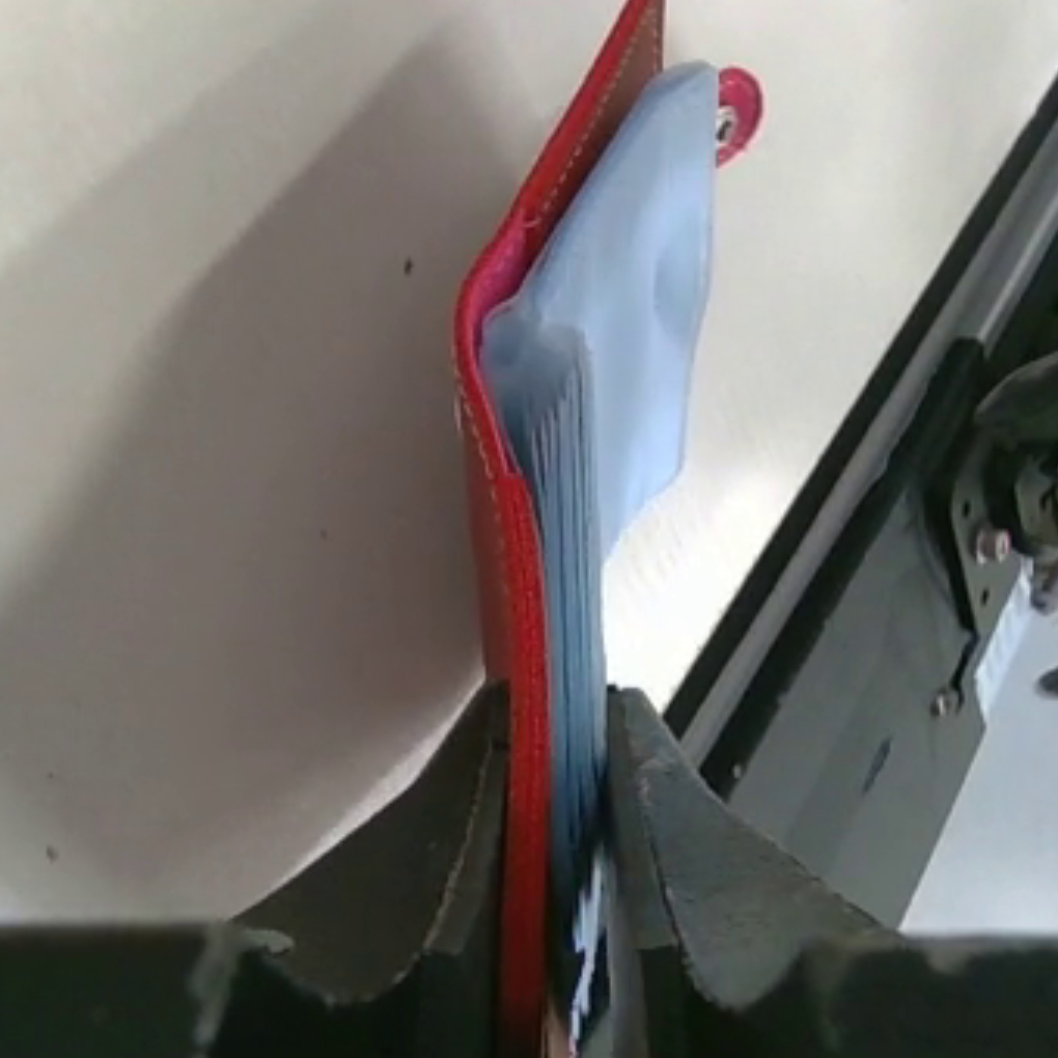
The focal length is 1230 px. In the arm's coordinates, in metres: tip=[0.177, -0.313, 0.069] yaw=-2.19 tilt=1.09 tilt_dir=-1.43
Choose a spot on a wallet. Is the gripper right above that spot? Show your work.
Wallet: at (627, 63)
Spot straight below the gripper: (253, 637)
Offset right in the image ≈ 0.039 m
Offset up in the image ≈ 0.082 m
Image right, in the arm's axes = (cos(yaw), sin(yaw)) = (cos(-2.19), sin(-2.19)) = (-0.580, -0.814)
Image up, in the arm's axes = (-sin(yaw), cos(yaw)) = (0.814, -0.580)
Move = offset right × image right + offset up × image up = 0.039 × (-0.580, -0.814) + 0.082 × (0.814, -0.580) = (0.044, -0.079) m
Goal = tip + move = (0.177, -0.313) + (0.044, -0.079) = (0.221, -0.392) m
Length of the move = √(0.044² + (-0.079)²) = 0.090 m
Lined up (within 0.02 m)? 0.090 ≥ 0.02, so no
